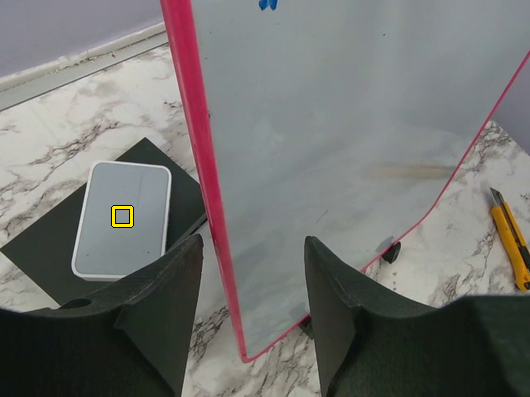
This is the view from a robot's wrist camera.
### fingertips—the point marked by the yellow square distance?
0.168 meters away.

